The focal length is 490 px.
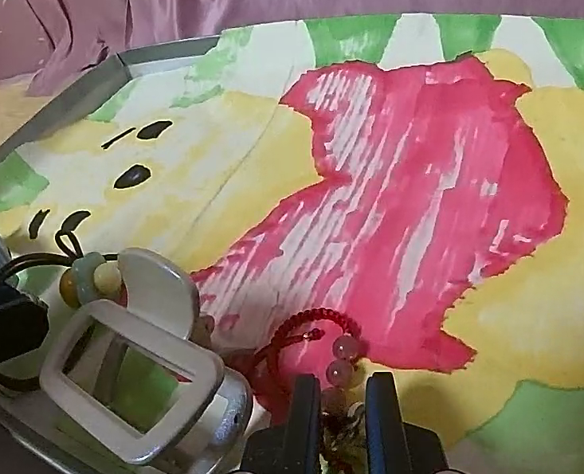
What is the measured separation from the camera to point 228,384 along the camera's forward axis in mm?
128

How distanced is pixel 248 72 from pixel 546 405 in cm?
24.9

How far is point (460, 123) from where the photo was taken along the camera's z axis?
214mm

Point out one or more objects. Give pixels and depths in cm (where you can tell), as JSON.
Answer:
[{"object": "clip", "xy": [139, 370], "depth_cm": 15.6}, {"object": "red bracelet", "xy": [307, 341]}]

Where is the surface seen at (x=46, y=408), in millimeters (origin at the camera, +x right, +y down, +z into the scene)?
(-91, 61, 155)

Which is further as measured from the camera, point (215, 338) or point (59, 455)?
point (215, 338)

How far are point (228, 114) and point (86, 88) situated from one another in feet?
0.43

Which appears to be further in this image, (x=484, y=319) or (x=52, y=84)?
(x=52, y=84)

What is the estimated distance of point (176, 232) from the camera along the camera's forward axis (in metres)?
0.21

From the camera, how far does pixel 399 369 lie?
137 mm

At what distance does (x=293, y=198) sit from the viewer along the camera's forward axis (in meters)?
0.21

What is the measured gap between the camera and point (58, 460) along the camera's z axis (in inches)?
4.15

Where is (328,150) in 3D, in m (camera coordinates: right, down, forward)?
(0.017, -0.041, 0.230)

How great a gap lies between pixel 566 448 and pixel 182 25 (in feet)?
2.76

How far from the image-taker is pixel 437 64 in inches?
9.31

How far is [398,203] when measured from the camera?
192 mm

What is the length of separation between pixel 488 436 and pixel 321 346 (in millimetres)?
58

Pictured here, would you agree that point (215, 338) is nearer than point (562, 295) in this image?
No
